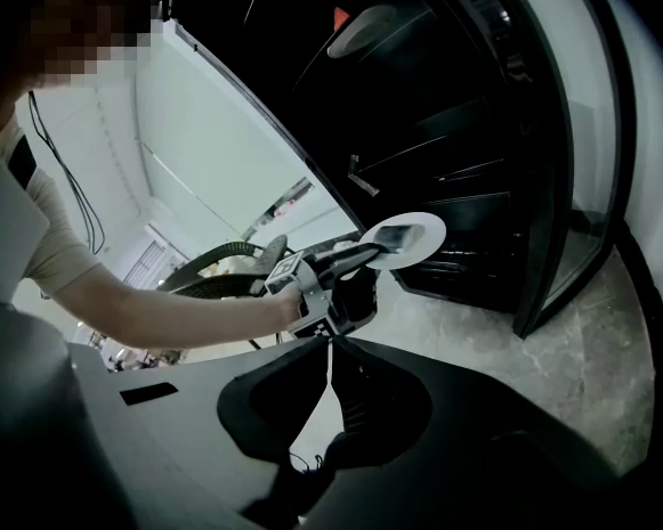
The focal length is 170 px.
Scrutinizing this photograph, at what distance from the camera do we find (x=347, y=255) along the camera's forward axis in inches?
10.30

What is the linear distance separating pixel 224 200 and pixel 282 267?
1707 millimetres

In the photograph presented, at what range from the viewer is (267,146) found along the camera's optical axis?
0.88 metres

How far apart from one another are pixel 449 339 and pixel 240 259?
5.928 ft

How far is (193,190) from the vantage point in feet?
5.15

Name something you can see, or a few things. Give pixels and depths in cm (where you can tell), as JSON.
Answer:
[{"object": "open fridge door", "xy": [573, 190]}, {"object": "plate", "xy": [415, 234], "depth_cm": 25.3}, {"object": "red slice", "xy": [340, 17]}]

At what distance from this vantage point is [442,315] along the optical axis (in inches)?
18.66

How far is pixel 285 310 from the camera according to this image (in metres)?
0.23

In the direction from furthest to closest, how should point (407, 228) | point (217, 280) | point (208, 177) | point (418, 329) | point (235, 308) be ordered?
point (208, 177) > point (418, 329) > point (217, 280) > point (407, 228) > point (235, 308)

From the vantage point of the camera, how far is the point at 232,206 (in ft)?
5.09

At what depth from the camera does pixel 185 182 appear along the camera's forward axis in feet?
4.91

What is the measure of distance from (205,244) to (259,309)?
11.066ft

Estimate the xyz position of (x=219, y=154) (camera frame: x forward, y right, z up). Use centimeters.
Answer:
(103.6, -86.3, 84.3)

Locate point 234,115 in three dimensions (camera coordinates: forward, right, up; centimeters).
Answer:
(74.7, -59.0, 89.8)

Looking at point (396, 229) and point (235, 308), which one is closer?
point (235, 308)

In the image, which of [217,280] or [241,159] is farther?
[241,159]

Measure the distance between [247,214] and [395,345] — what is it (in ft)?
5.46

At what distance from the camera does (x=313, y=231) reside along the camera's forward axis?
1129 millimetres
